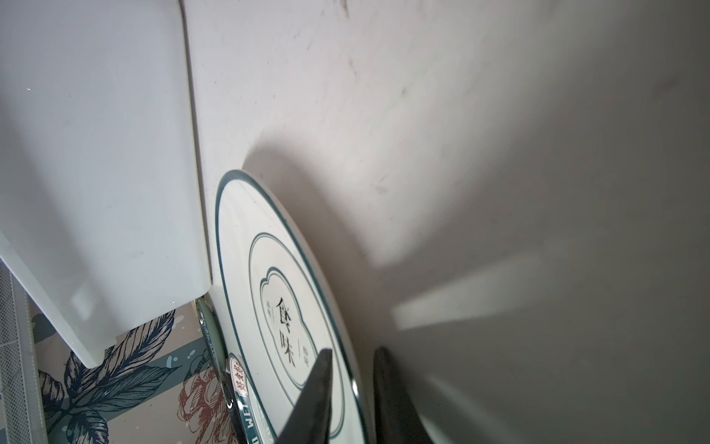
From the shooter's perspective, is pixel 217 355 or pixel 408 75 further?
pixel 217 355

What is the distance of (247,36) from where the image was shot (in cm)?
12.2

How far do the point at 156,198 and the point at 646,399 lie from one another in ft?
1.106

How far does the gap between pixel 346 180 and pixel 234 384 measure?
1.418ft

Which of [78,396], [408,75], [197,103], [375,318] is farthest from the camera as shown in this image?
[78,396]

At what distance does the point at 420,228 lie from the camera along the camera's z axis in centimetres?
6.9

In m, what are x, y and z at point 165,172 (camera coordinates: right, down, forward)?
(-0.191, -0.043, 0.252)

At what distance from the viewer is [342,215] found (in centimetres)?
9.3

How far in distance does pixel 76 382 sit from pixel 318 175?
3.040 ft

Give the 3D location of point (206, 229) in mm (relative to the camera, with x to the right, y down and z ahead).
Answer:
(-196, 15, 332)

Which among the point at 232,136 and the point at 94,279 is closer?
the point at 232,136

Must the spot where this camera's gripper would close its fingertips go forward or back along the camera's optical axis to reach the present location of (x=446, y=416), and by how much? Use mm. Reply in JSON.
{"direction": "back", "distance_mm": 17}

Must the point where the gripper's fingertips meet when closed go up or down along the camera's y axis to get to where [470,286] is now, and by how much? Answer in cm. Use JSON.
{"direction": "up", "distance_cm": 3.5}

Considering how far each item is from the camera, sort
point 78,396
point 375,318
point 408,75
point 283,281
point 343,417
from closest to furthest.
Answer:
point 408,75, point 375,318, point 343,417, point 283,281, point 78,396

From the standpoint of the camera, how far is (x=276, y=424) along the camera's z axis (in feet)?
0.698

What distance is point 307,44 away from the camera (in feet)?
0.286

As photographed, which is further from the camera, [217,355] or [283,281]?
[217,355]

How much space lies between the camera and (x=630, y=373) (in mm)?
43

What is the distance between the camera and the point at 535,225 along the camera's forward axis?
0.160 ft

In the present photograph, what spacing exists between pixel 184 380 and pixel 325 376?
875 millimetres

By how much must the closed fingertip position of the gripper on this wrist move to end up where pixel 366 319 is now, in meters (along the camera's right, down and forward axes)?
(0.006, -0.013, 0.004)

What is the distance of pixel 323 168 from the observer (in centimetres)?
9.5

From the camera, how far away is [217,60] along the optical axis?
16.7 cm

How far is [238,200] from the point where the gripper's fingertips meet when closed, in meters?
0.111

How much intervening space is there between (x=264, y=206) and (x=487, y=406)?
0.369 ft

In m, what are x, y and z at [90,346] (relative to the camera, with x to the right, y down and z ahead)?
(-0.300, 0.137, 0.283)

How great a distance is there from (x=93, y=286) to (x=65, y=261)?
0.142 feet
